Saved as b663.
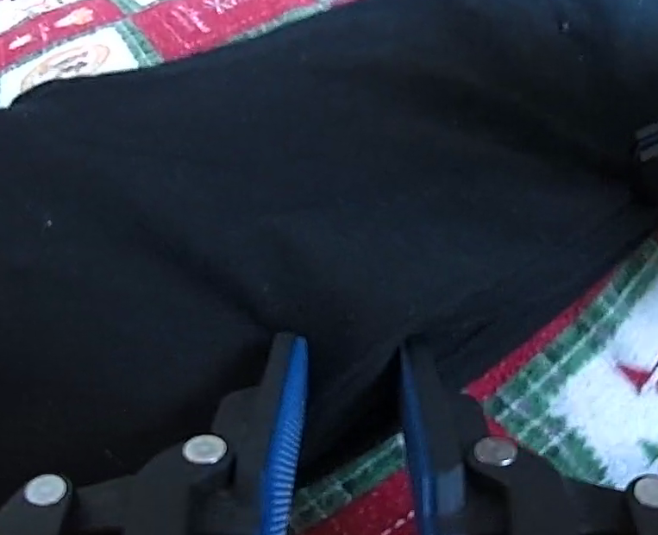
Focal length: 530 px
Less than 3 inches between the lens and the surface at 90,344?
No
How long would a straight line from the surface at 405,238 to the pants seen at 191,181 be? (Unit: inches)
Roughly 2.5 inches
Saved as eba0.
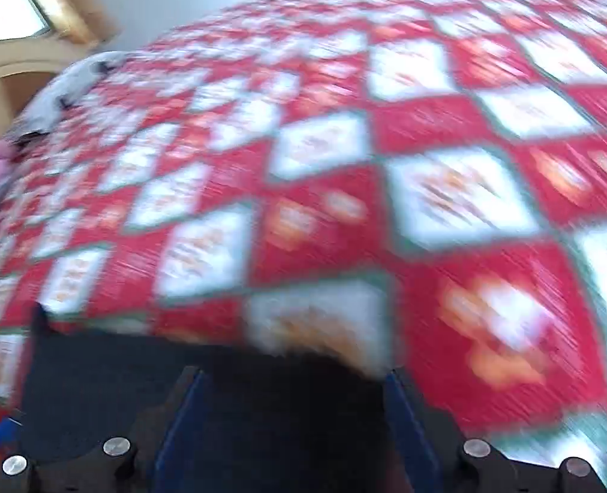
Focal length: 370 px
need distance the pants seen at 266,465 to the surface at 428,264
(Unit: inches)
Roughly 5.1 inches
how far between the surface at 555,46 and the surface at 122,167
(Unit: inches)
Roughly 23.2 inches
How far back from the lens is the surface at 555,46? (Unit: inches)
Roughly 12.7 inches
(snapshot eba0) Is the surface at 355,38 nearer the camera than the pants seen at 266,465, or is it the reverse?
The pants seen at 266,465
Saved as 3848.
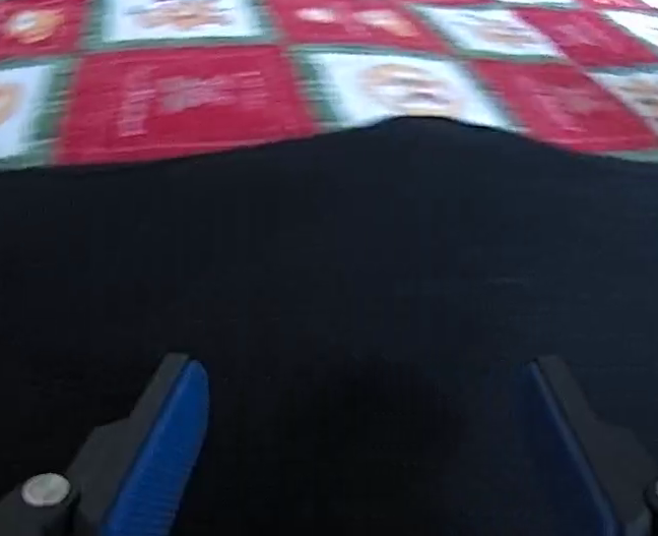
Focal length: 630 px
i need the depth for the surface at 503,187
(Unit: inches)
Roughly 7.5 inches
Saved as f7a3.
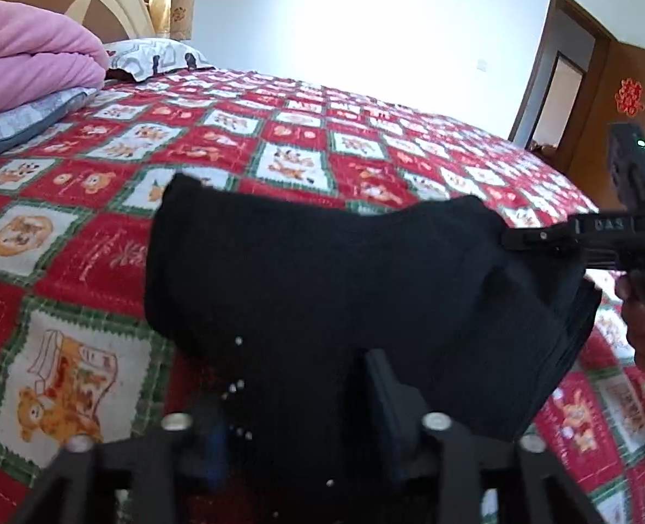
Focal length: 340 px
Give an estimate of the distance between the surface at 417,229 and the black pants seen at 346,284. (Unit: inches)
Roughly 2.8 inches
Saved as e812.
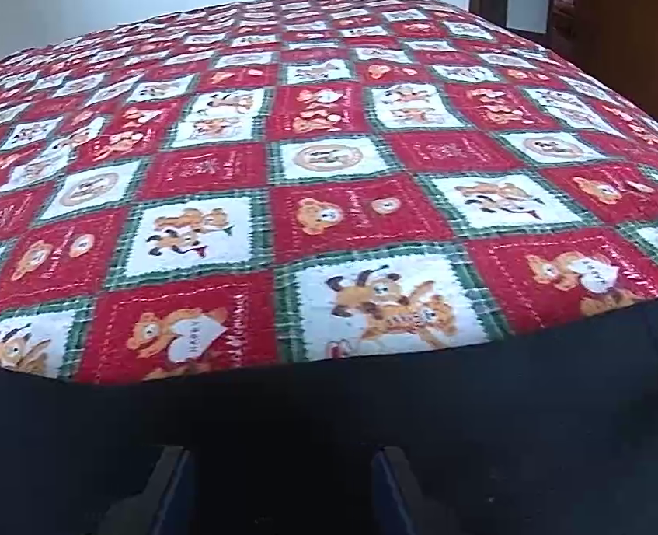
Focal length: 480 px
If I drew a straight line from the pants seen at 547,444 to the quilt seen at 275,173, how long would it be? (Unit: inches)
Roughly 10.4 inches
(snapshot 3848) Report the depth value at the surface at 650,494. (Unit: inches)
Roughly 2.8 inches
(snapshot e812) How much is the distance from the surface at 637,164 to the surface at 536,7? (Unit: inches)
Roughly 167.7 inches
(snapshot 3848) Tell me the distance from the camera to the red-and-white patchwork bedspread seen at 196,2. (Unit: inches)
Roughly 12.4 inches
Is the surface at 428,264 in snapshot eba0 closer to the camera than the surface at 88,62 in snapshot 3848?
Yes
